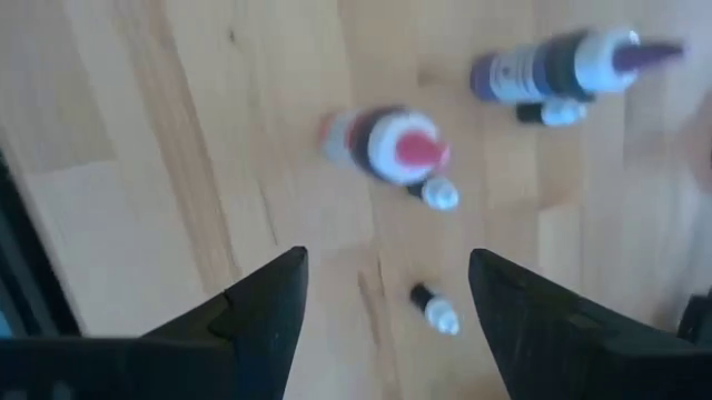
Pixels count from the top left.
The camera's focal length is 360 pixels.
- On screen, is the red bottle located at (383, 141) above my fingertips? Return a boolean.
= true
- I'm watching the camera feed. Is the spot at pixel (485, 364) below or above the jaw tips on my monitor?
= below
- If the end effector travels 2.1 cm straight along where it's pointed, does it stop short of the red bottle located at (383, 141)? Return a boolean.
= true
